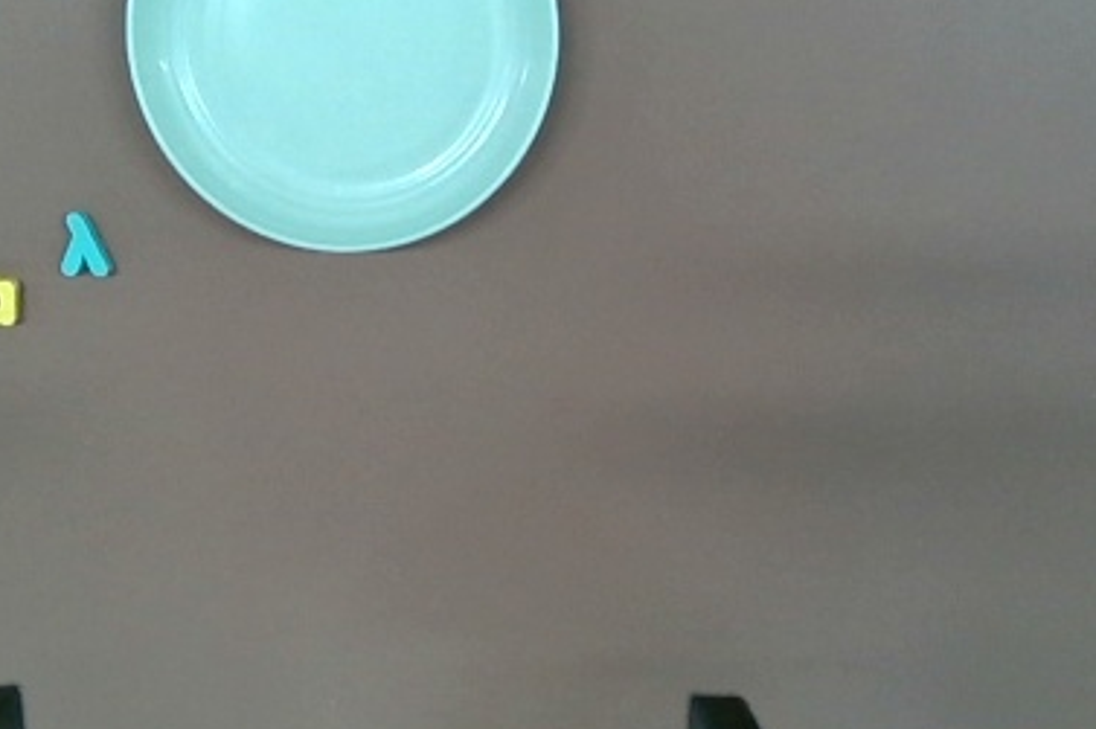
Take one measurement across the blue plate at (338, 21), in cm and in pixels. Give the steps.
Real size ≈ 19.8 cm
Edge pixels: (126, 31), (556, 31)
Apparent size = 556 - 126 = 430 px
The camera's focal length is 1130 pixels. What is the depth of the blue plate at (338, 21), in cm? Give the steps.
Depth = focal length · real size / apparent size = 1130 · 19.8 / 430 = 52.0 cm
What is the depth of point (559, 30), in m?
0.537
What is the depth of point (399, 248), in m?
0.567
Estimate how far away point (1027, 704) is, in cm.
63.7
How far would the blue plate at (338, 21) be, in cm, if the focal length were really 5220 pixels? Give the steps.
Depth = focal length · real size / apparent size = 5220 · 19.8 / 430 = 240.4 cm
